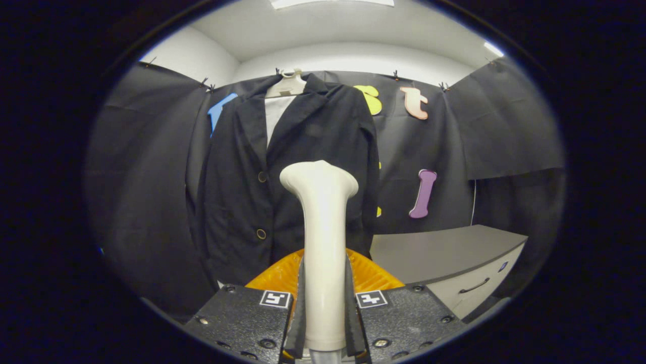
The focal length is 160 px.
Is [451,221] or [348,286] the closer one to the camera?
[348,286]

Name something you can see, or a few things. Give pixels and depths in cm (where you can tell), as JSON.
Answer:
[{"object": "grey-topped cabinet", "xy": [444, 253], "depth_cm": 27.9}, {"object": "white shirt", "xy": [275, 114], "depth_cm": 33.6}, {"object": "garment steamer", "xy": [321, 222], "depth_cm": 12.6}, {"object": "dark jacket", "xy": [303, 140], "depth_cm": 32.4}, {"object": "pale hanger", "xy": [286, 84]}]

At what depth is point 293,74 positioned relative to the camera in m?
0.367

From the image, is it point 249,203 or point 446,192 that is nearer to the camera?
point 249,203

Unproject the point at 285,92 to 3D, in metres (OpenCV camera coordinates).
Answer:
(-0.113, -0.281, 0.360)

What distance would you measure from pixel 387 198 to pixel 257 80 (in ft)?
4.054

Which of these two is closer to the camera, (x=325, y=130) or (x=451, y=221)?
(x=325, y=130)

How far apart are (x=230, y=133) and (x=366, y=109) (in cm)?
34.4

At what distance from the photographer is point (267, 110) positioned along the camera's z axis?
0.340 metres

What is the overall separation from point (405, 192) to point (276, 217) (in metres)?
0.714

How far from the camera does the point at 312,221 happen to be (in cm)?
13.0

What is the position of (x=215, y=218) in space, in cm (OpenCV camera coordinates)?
(-25.1, 8.8, 29.1)

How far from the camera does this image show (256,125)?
324 millimetres

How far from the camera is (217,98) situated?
2.672ft

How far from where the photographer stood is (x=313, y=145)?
1.067 ft

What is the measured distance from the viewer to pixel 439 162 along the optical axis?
2.576ft

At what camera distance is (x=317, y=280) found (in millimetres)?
90

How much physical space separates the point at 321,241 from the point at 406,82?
47.22 inches
